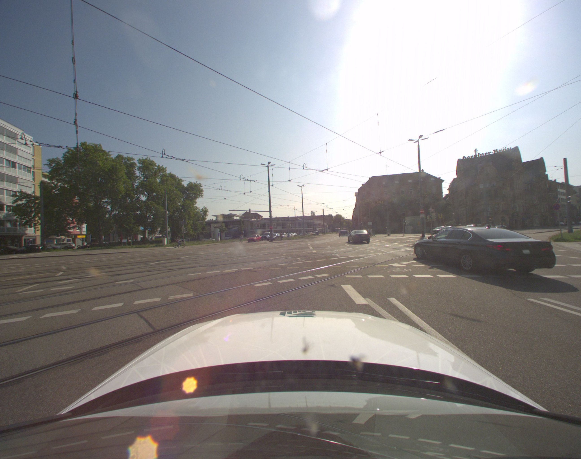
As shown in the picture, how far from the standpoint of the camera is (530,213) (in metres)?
73.4

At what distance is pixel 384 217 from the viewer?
65559 mm

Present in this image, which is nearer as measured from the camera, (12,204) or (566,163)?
(566,163)

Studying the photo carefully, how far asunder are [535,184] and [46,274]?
12078 centimetres

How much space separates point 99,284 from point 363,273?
8.89 meters

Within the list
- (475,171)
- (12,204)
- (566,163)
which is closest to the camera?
(566,163)

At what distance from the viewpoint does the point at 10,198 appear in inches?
1547

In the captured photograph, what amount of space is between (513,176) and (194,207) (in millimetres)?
100725

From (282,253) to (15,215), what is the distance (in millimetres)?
49332

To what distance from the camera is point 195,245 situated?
41.0 m

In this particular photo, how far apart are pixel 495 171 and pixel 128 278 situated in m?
91.8

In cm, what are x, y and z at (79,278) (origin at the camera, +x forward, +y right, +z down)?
(891, -882, 202)

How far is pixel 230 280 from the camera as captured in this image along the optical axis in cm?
696

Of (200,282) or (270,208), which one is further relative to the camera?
(270,208)

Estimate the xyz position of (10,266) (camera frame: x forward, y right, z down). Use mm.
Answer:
(15281, -19957, 2657)

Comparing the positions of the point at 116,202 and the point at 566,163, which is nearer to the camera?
the point at 566,163

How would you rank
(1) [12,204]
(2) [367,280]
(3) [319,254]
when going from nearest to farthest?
(2) [367,280], (3) [319,254], (1) [12,204]

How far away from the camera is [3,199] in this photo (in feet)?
124

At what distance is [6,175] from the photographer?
38.7m

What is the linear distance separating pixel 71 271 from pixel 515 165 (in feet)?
342

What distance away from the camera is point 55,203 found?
36738mm

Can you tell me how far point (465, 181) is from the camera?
79392 millimetres

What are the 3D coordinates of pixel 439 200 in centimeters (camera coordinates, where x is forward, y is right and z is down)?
(6045, 4043, -776)
